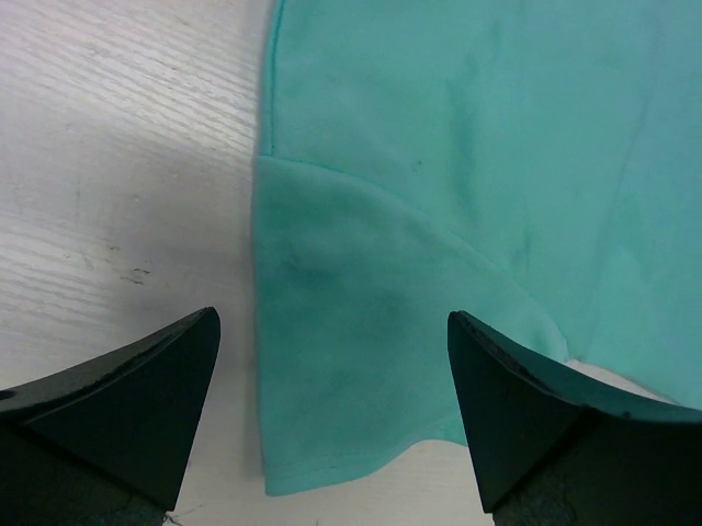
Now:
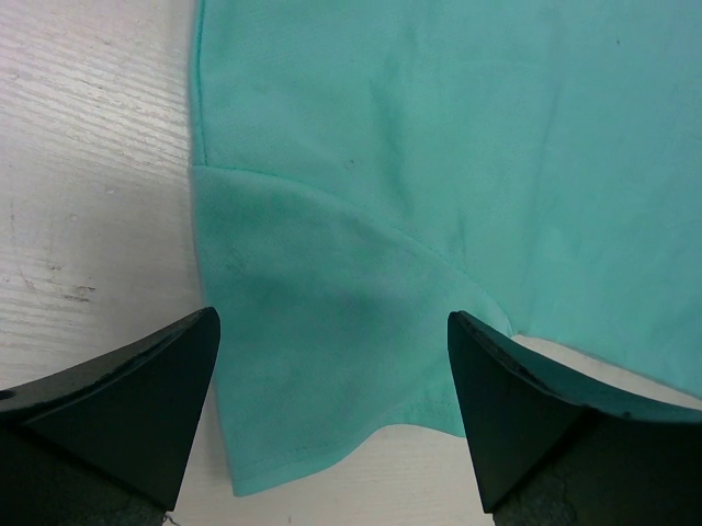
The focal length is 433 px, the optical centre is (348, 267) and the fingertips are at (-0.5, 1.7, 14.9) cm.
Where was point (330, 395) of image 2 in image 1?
[371, 403]
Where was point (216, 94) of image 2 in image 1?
[289, 83]
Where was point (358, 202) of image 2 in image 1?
[421, 206]
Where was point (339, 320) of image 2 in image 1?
[389, 327]
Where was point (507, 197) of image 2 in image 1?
[579, 214]
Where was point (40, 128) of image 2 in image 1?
[112, 106]
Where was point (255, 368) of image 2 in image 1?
[298, 368]
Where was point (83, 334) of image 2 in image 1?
[135, 317]
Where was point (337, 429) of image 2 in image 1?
[375, 438]
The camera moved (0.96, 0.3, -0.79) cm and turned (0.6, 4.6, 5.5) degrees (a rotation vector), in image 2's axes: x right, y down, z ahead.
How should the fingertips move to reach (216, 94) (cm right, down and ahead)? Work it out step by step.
Same point in image 1: (289, 83)
Lens distortion: small
Corrected for the turn = (289, 83) rotated by (-0.6, -4.6, -5.5) degrees = (236, 94)
Parallax in x = 236 - 216 = 20 px
Pixels from centre = 236 - 348 = -112 px
Depth = (focal length * move right - pixels from centre * move ahead) / parallax = (433 * 0.96 - (-112) * (-0.79)) / 20 = (415.68 - 88.48) / 20 = 327.2 / 20 = 16.4 cm
Right of the camera = (x - centre x) * depth / focal length = (216 - 348) * 16.4 / 433 = -5.0 cm
Down from the camera = (y - centre y) * depth / focal length = (94 - 267) * 16.4 / 433 = -6.6 cm
Offset = (right, down, depth) - fingertips = (-5.0, -6.6, 16.4) - (-0.5, 1.7, 14.9) = (-4.5, -8.3, 1.5) cm
Between the fingers? no
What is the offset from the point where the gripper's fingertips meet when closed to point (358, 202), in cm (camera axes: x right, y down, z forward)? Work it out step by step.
Same point in image 1: (421, 206)
Lens distortion: small
Corrected for the turn = (421, 206) rotated by (-0.6, -4.6, -5.5) degrees = (380, 206)
Parallax in x = 380 - 358 = 22 px
Pixels from centre = 380 - 348 = 32 px
Depth = (focal length * move right - pixels from centre * move ahead) / parallax = (433 * 0.96 - 32 * (-0.79)) / 22 = (415.68 - (-25.28)) / 22 = 440.96 / 22 = 20.0 cm
Right of the camera = (x - centre x) * depth / focal length = (358 - 348) * 20.0 / 433 = 0.5 cm
Down from the camera = (y - centre y) * depth / focal length = (202 - 267) * 20.0 / 433 = -3.0 cm
Offset = (right, down, depth) - fingertips = (0.5, -3.0, 20.0) - (-0.5, 1.7, 14.9) = (1.0, -4.7, 5.1) cm
Between the fingers? no
